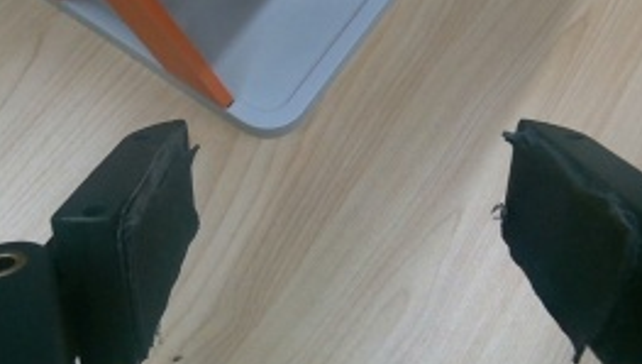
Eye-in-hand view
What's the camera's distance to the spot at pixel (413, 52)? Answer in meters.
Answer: about 0.290 meters
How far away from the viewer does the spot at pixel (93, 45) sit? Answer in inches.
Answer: about 10.9 inches
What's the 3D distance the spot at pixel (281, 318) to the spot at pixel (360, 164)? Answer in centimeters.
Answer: about 8.4 centimeters
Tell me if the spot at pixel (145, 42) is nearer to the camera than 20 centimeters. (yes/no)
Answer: no
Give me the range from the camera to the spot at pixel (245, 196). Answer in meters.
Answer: about 0.258 meters
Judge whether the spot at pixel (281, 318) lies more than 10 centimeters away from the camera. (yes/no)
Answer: yes
